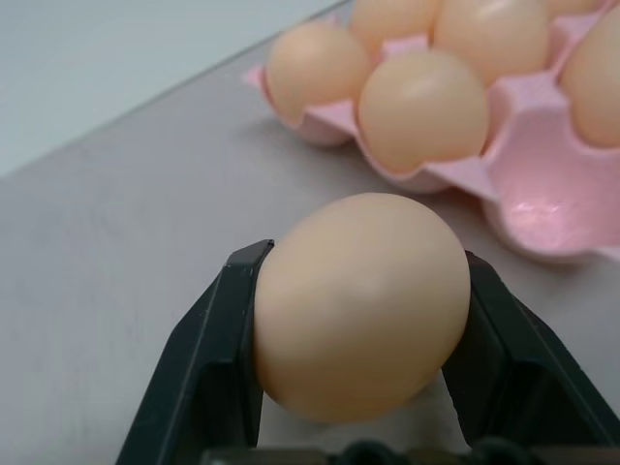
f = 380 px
Input: How far off is point (95, 400) from whoever took this picture? Tell me briefly.
Output: About 9.3 centimeters.
Input: Work out how far point (220, 227) is from the camera's viewpoint. Tell me briefly.
Output: Roughly 12.6 centimeters.
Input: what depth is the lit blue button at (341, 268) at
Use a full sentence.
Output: I don't see any lit blue button in this image.
Input: Point to a loose egg, then give the depth in cm.
Output: (360, 305), 6.3 centimeters
